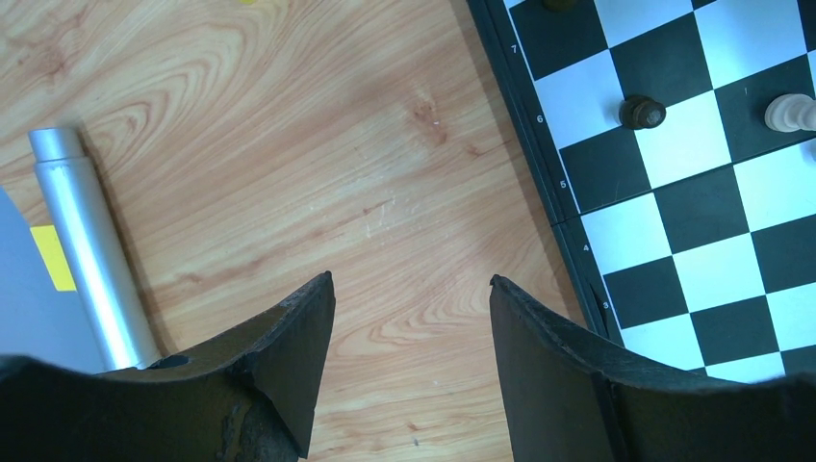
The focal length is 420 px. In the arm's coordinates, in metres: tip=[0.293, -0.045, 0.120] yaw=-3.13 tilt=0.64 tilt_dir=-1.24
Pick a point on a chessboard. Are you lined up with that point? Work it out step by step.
Chessboard: pixel (678, 199)
Spot straight below the gripper: (453, 213)
Offset right in the image ≈ 0.114 m
Offset up in the image ≈ 0.020 m
Image right, in the arm's axes = (cos(yaw), sin(yaw)) = (cos(-3.13), sin(-3.13)) = (-1.000, -0.012)
Image up, in the arm's axes = (-sin(yaw), cos(yaw)) = (0.012, -1.000)
Move = offset right · image right + offset up · image up = 0.114 · (-1.000, -0.012) + 0.020 · (0.012, -1.000) = (-0.114, -0.021) m
Target = tip + move = (0.293, -0.045) + (-0.114, -0.021) = (0.179, -0.066) m
Distance to move = √((-0.114)² + (-0.021)²) = 0.116 m
Lined up (within 0.02 m)? 0.116 ≥ 0.02, so no
